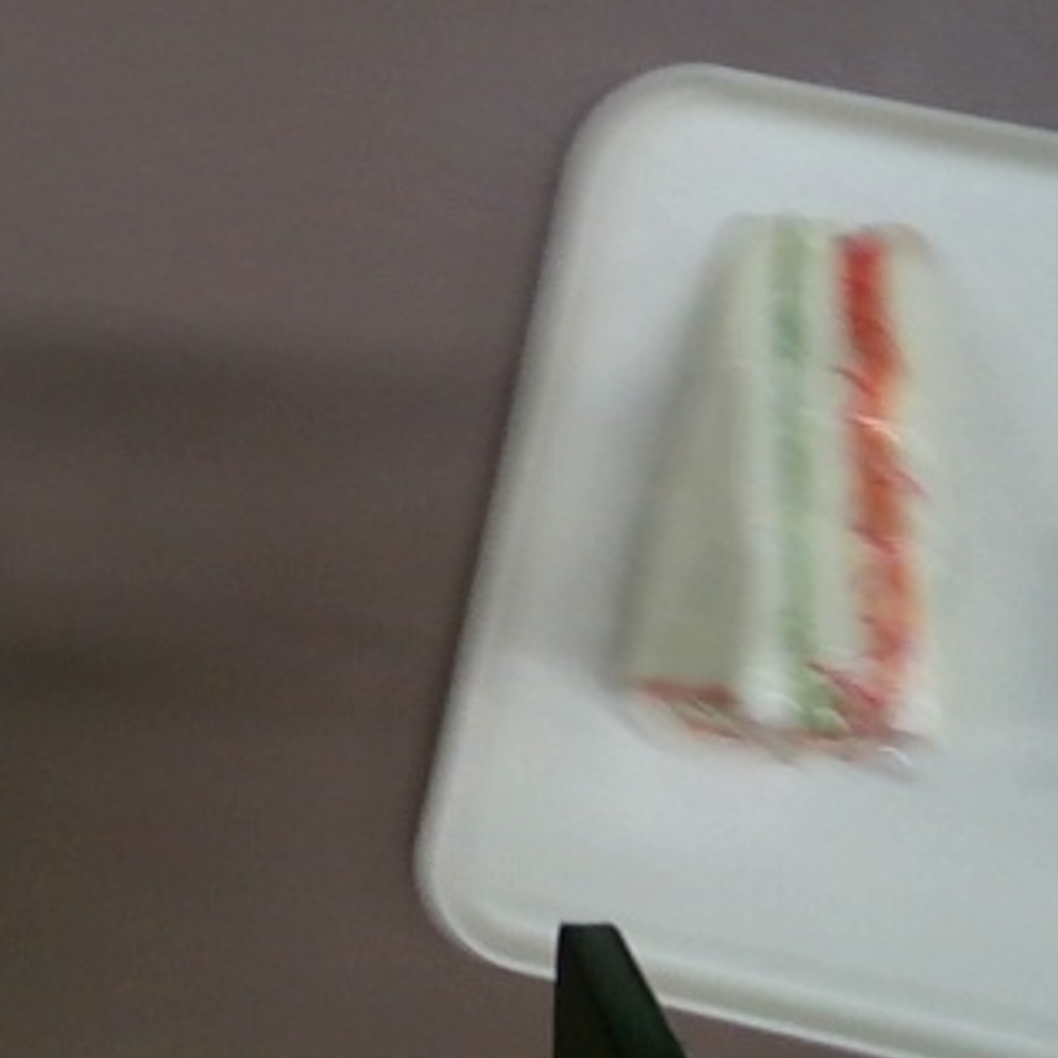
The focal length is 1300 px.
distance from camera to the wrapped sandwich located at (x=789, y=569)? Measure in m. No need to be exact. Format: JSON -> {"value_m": 0.34}
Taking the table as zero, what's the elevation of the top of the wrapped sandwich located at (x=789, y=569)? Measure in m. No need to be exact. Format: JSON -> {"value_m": 0.05}
